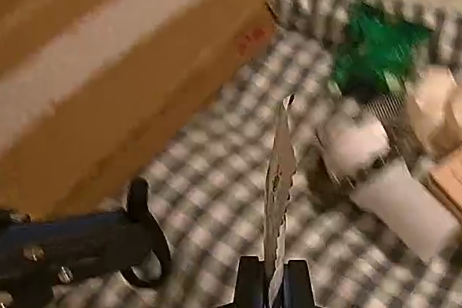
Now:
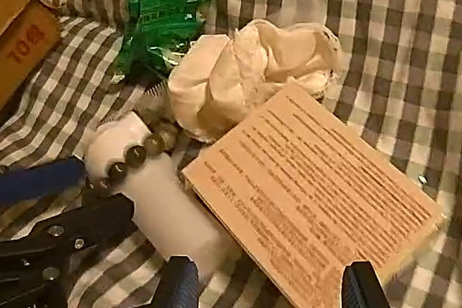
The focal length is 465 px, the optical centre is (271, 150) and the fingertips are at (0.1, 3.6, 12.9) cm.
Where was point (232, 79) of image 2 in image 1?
out of view
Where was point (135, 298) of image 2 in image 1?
[379, 271]
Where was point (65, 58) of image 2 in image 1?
[274, 60]
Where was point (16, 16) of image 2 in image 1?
[251, 12]
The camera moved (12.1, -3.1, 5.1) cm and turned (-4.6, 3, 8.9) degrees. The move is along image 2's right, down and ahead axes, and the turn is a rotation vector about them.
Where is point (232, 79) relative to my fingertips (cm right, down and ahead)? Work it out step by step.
Same point in image 1: out of view, so can't triangulate
Estimated depth ≈ 22.3 cm
Right of the camera = (x - centre x) × depth / focal length = (232 - 271) × 22.3 / 465 = -1.9 cm
Down from the camera = (y - centre y) × depth / focal length = (79 - 150) × 22.3 / 465 = -3.4 cm
From the fingertips = (right, down, depth) - fingertips = (-1.9, -3.4, 22.3) - (0.1, 3.6, 12.9) = (-2.0, -7.0, 9.4) cm
Between the fingers? no
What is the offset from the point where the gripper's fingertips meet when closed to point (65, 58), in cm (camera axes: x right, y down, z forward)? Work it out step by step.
Same point in image 1: (274, 60)
Lens distortion: too large to triangulate
Estimated depth ≈ 31.1 cm
Right of the camera ≈ -15.0 cm
Down from the camera ≈ -6.7 cm
From the fingertips = (right, down, depth) - fingertips = (-15.0, -6.7, 31.1) - (0.1, 3.6, 12.9) = (-15.1, -10.3, 18.2) cm
Between the fingers? no
